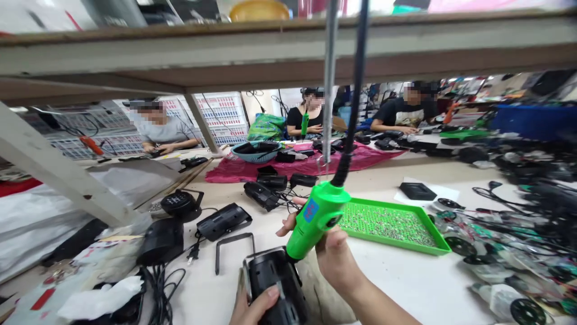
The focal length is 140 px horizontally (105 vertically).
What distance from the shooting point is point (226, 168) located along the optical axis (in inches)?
31.96

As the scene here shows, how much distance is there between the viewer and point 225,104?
158.1 centimetres

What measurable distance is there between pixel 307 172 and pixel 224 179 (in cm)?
39.6

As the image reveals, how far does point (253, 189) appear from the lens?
1.550ft

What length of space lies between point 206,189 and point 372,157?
85.3cm

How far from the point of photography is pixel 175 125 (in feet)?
4.23

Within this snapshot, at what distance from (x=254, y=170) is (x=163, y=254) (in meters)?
0.53

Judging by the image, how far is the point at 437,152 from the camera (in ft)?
2.74

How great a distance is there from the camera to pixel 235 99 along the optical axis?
1.56 m

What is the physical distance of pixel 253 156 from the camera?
757 millimetres

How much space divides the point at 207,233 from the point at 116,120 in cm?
389.9

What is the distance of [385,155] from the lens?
30.35 inches

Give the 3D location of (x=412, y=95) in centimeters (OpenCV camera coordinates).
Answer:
(101.6, -73.3, 114.2)

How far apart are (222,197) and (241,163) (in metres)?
0.38

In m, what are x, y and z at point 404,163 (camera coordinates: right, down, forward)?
(0.600, -0.002, 0.719)

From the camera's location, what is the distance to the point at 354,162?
2.413 ft

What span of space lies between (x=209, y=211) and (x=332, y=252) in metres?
0.48

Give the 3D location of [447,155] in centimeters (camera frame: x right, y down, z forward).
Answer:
(89.8, -6.3, 78.7)
